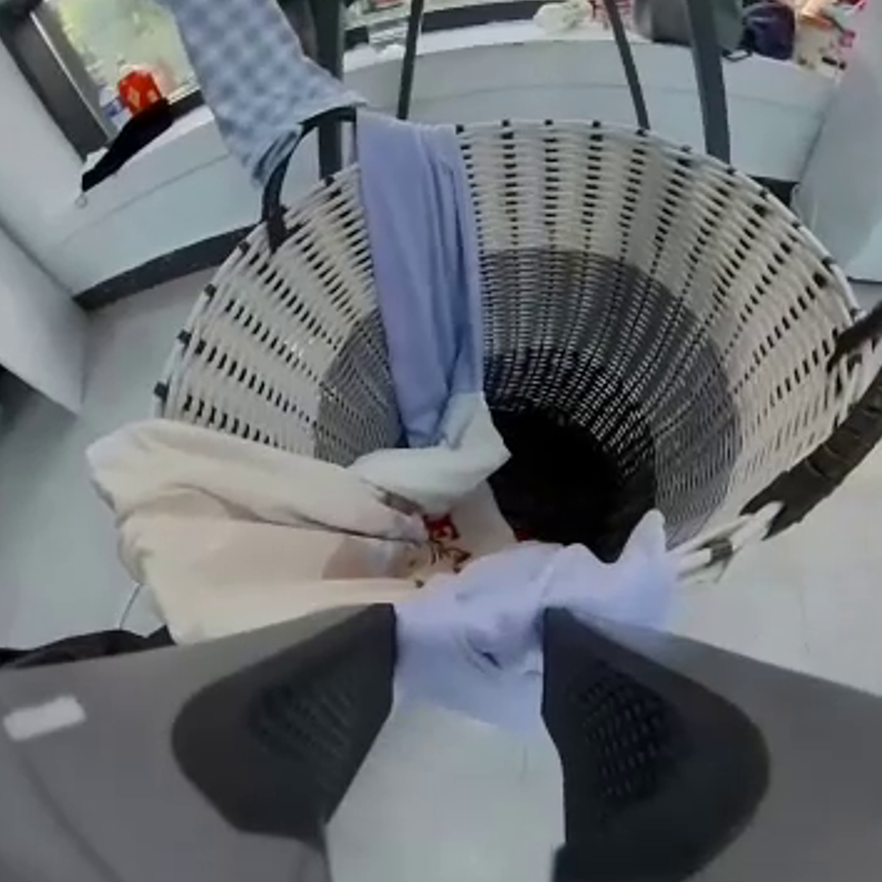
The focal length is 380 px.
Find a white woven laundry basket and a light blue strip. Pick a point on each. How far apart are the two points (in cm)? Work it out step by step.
White woven laundry basket: pixel (723, 277), depth: about 27.1 cm
Light blue strip: pixel (417, 277), depth: about 34.7 cm
Offset in the image plane: about 26.5 cm
Depth offset = 34.7 - 27.1 = 7.6 cm
Total distance = sqrt(offset in the image plane^2 + depth offset^2) = sqrt(26.5^2 + 7.6^2) = 27.6 cm
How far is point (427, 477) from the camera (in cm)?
34.5
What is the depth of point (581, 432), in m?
0.55
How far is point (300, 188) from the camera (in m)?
0.78
